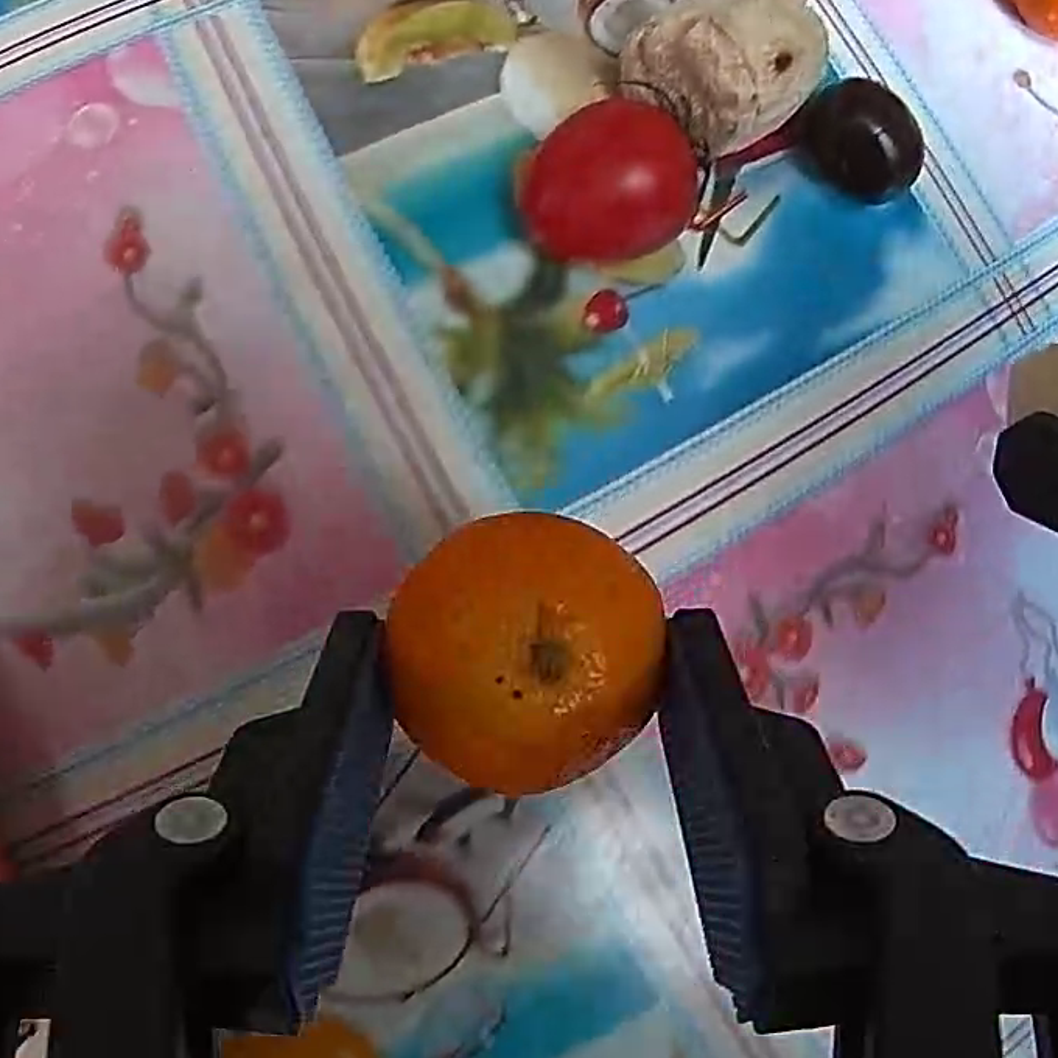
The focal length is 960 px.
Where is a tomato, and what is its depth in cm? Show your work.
Location: (609, 185)
Opposite edges: (525, 225), (689, 143)
Apparent size = √((689 − 525)² + (225 − 143)²) = 183 px
Physical size ≈ 3.5 cm
Depth = focal length × physical size / apparent size = 960 × 3.5 / 183 = 18.4 cm
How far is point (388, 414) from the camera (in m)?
0.18
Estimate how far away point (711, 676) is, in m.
0.10
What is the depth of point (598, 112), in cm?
17.3
